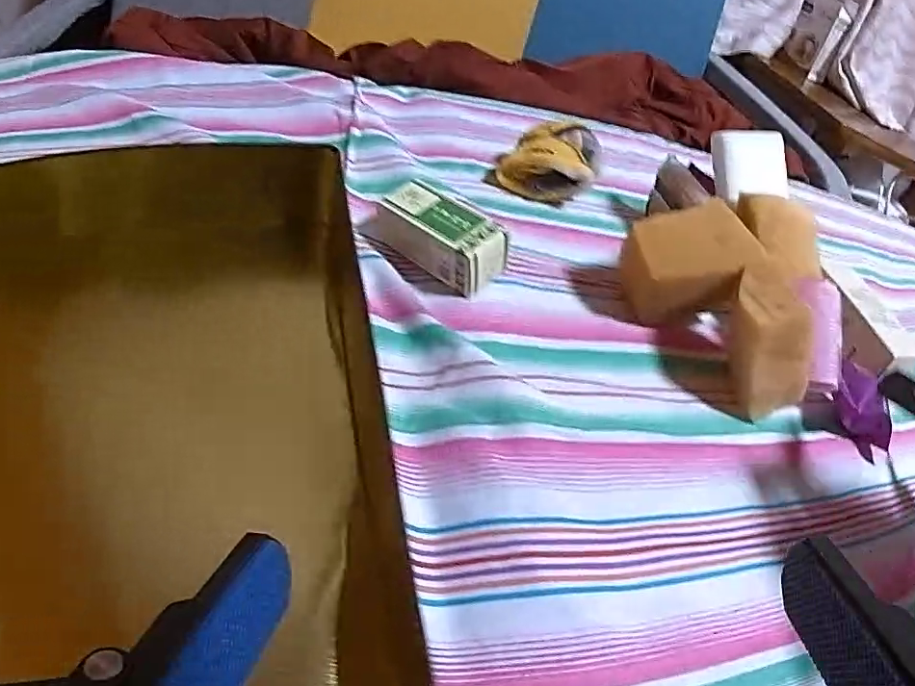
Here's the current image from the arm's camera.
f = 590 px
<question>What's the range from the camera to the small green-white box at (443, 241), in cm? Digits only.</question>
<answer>29.0</answer>
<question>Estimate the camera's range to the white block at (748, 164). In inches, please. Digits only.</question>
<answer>14.5</answer>
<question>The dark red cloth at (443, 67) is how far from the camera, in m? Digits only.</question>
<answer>0.497</answer>
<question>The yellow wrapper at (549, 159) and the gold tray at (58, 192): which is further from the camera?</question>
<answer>yellow wrapper</answer>
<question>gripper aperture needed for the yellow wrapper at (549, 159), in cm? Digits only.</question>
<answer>6.8</answer>
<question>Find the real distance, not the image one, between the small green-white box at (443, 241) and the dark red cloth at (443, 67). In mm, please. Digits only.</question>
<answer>300</answer>
